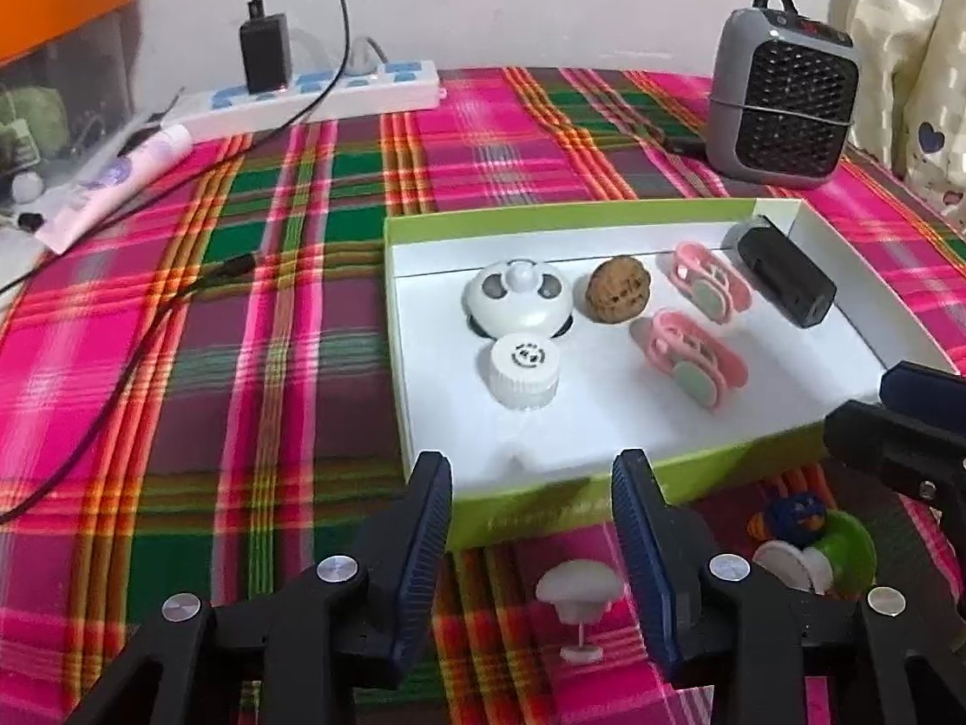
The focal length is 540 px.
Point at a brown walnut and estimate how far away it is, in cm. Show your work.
Position in the image: (618, 289)
Opposite edges: (616, 256), (616, 323)
Span in the image = 323 - 256 = 67 px
Real span ~ 2.9 cm
Depth = focal length * real span / span in the image = 540 * 2.9 / 67 = 23.4 cm
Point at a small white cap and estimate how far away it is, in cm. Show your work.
Position in the image: (524, 372)
Opposite edges: (521, 332), (521, 411)
Span in the image = 411 - 332 = 79 px
Real span ~ 3.0 cm
Depth = focal length * real span / span in the image = 540 * 3.0 / 79 = 20.5 cm
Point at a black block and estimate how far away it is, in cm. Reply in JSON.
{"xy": [787, 274], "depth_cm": 25.1}
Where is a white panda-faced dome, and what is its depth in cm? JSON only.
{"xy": [518, 296], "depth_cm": 22.6}
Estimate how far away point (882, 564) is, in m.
0.161
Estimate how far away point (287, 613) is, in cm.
6.5
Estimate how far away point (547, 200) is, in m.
0.322
